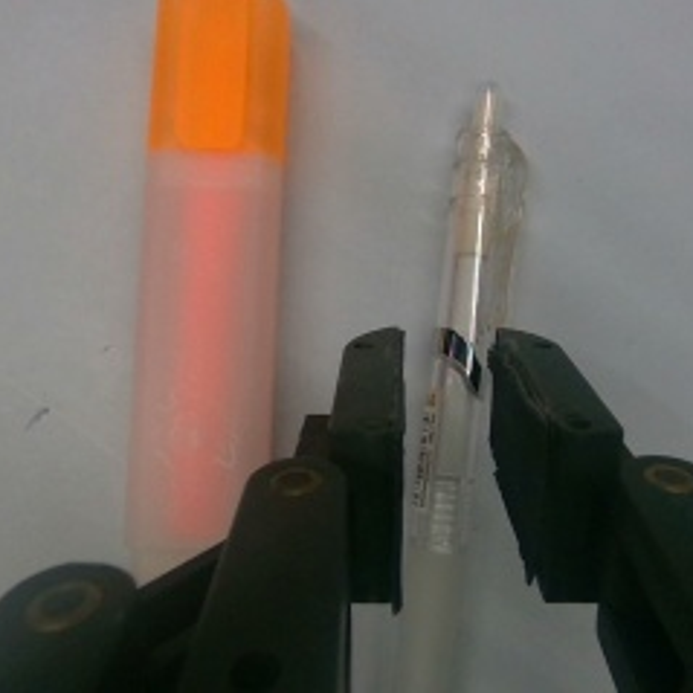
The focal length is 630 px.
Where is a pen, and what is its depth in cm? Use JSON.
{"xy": [491, 163], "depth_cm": 13.3}
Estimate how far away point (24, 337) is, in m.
0.127
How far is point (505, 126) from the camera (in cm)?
13.9
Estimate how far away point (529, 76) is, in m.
0.140
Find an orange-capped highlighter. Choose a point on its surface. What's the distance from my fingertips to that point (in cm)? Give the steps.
Where the fingertips would meet: at (442, 380), depth ≈ 11.2 cm
Orange-capped highlighter: at (204, 366), depth ≈ 11.5 cm
Forward = object depth - fingertip depth = 11.5 - 11.2 = 0.3 cm
Right of the fingertips ≈ -4.3 cm
Down from the fingertips ≈ -0.2 cm
Total distance = √(forward² + right² + down²) = √(0.3² + (-4.3)² + (-0.2)²) = 4.3 cm
